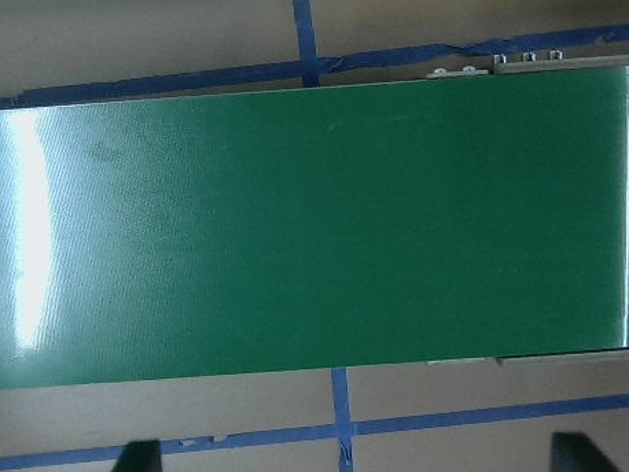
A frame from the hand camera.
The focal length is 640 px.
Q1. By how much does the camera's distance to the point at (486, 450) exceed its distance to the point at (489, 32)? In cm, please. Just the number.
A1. 5.9

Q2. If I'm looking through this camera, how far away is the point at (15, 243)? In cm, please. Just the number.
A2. 32.8

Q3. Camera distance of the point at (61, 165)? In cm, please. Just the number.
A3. 32.0

